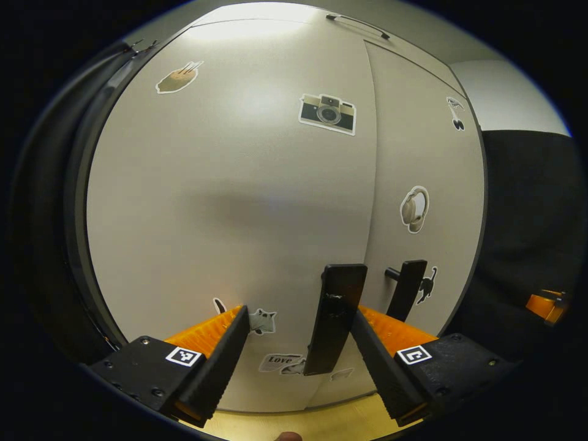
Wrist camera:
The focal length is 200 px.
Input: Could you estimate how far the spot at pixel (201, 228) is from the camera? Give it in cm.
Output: 13.6
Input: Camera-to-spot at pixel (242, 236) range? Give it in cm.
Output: 14.2
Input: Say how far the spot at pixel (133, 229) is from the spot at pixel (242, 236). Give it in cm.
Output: 9.9
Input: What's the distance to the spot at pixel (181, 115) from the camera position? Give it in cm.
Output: 12.5
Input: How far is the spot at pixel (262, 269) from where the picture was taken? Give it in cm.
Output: 14.5
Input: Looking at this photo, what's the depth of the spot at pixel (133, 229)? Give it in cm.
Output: 12.5
